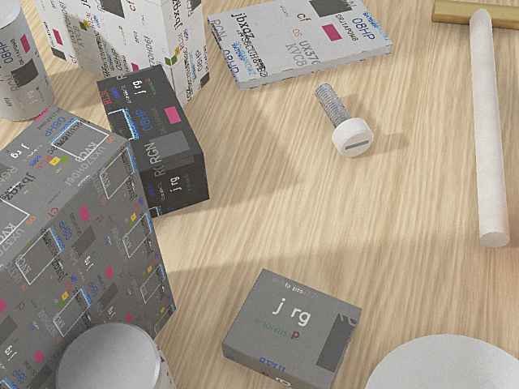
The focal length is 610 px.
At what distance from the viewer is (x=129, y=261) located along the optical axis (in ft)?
1.341

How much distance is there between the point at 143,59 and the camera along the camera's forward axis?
2.066 ft

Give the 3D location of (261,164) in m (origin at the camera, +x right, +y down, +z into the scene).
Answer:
(0.002, -0.031, 0.616)

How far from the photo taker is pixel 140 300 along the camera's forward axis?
44.9cm

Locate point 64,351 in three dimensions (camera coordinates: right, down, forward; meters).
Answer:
(-0.117, 0.094, 0.366)

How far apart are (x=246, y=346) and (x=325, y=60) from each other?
35.9 centimetres

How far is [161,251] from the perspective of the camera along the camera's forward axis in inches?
21.82

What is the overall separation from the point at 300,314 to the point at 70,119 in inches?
9.34

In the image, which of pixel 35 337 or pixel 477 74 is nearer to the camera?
pixel 35 337

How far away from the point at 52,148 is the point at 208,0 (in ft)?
1.630

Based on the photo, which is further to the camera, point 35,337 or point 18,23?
point 18,23

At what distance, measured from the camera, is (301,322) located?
481mm

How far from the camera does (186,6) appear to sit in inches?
23.25

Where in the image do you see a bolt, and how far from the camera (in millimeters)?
(348,129), 593 millimeters

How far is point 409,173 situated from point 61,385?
1.278 feet

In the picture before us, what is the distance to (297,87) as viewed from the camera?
683 millimetres

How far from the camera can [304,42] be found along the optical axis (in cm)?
71.0

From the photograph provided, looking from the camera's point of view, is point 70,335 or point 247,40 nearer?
point 70,335
